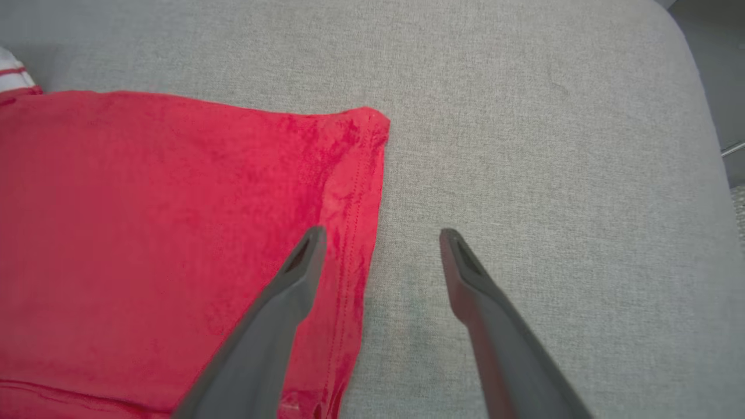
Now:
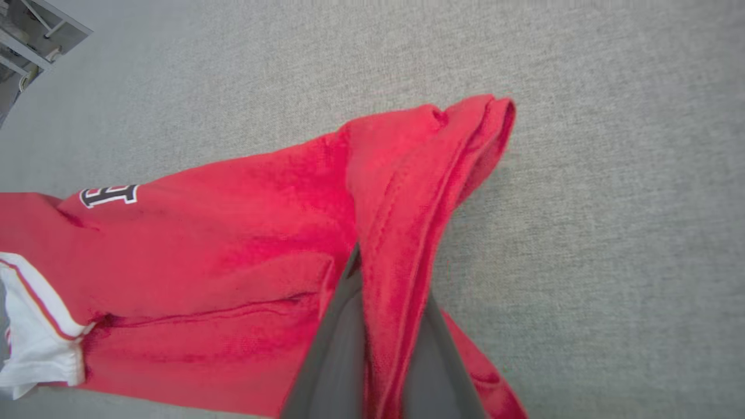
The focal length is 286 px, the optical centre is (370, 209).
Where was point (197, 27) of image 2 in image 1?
[166, 66]
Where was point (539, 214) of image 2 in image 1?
[439, 370]
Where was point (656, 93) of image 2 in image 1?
[525, 304]
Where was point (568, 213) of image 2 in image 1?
[456, 373]
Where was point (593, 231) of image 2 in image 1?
[467, 389]
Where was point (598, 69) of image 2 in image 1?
[498, 275]
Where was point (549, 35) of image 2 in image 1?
[477, 236]
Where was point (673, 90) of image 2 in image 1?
[535, 305]
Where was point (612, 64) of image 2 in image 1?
[507, 274]
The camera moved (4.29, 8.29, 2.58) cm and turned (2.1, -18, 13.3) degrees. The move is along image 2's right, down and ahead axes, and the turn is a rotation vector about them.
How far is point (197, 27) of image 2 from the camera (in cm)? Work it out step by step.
Match in image 1: (166, 66)
Lens distortion: small
Corrected for the turn = (166, 66) rotated by (-2.1, 18, -13.3) degrees = (261, 133)
Disparity in y = 133 - 27 = 106 px
Pixels from centre = 133 - 209 = -76 px
Depth = (focal length * move down - pixels from centre * move ahead) / disparity = (286 * 8.29 - (-76) * 2.58) / 106 = (2370.94 - (-196.08)) / 106 = 2567.02 / 106 = 24.2 cm
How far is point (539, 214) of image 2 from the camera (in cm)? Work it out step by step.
Match in image 1: (439, 370)
Lens distortion: small
Corrected for the turn = (439, 370) rotated by (-2.1, 18, -13.3) degrees = (595, 377)
Disparity in y = 377 - 214 = 163 px
Pixels from centre = 377 - 209 = 168 px
Depth = (focal length * move down - pixels from centre * move ahead) / disparity = (286 * 8.29 - 168 * 2.58) / 163 = (2370.94 - 433.44) / 163 = 1937.5 / 163 = 11.9 cm
